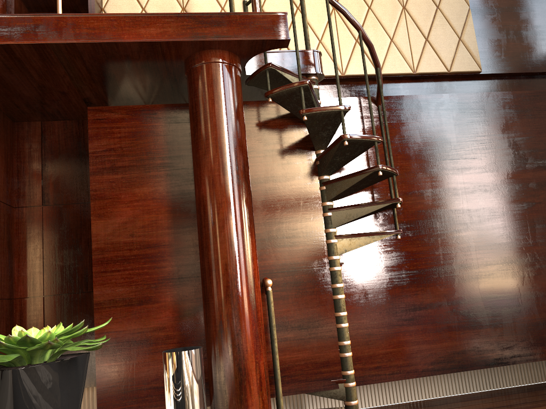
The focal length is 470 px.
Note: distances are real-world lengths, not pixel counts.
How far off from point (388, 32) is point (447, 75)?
24.0 inches

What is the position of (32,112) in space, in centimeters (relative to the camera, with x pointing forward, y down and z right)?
(317, -62, -161)

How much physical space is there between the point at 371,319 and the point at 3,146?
260 cm

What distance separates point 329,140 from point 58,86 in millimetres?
1664

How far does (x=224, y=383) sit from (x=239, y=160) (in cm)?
114

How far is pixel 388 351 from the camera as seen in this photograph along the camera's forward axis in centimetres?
281

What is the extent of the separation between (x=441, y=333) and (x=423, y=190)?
90 centimetres

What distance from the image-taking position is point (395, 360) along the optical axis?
9.22ft

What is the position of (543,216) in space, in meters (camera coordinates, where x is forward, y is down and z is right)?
(3.13, 0.08, 1.79)

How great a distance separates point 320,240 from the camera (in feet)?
9.46

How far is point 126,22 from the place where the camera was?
246cm

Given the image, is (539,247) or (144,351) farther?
(539,247)

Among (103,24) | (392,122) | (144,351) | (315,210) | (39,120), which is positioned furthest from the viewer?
(39,120)

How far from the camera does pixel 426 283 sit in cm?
293

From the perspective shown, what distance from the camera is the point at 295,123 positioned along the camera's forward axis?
9.86ft

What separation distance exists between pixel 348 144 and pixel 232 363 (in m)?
1.33

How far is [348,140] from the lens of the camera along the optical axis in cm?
260

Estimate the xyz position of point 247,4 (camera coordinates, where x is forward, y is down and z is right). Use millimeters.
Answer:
(3690, -1562, -198)

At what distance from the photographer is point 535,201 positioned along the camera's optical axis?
314 centimetres

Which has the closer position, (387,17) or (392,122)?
(392,122)

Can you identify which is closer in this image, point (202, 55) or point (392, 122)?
point (202, 55)

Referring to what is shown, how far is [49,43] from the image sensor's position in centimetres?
238

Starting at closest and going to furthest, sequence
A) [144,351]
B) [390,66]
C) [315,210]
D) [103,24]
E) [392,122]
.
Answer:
[103,24], [144,351], [315,210], [392,122], [390,66]
